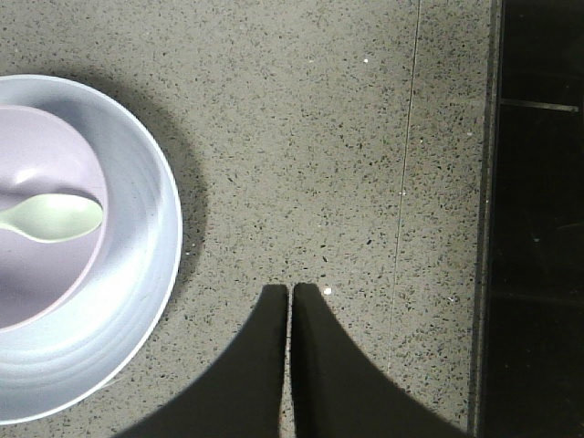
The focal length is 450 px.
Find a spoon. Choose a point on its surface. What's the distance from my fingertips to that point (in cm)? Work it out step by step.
Where the fingertips would meet: at (292, 315), depth ≈ 12.0 cm
Spoon: at (49, 218), depth ≈ 30.7 cm
Ahead = object depth - fingertip depth = 30.7 - 12.0 = 18.7 cm
Right of the fingertips ≈ -16.5 cm
Down from the fingertips ≈ -2.0 cm
Total distance = √(ahead² + right² + down²) = √(18.7² + (-16.5)² + (-2.0)²) = 25.0 cm
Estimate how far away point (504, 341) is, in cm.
29.4
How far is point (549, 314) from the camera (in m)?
0.296
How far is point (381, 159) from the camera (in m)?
0.323
